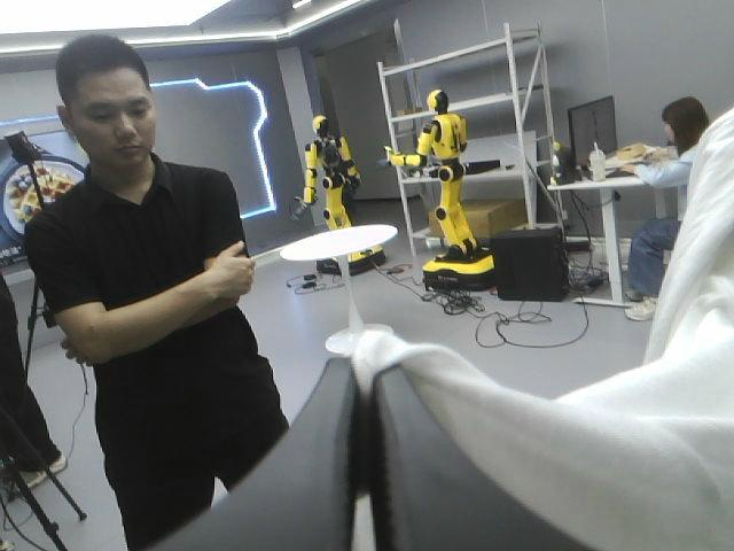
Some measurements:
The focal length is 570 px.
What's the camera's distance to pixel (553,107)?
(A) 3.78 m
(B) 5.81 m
(A)
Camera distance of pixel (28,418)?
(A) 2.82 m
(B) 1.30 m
(A)
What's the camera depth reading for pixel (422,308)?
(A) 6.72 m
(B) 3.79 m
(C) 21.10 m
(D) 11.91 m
(B)
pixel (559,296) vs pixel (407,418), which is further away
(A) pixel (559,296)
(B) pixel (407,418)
(A)
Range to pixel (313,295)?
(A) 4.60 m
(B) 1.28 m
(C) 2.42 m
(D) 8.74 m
(A)
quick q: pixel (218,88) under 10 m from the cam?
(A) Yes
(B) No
(A)
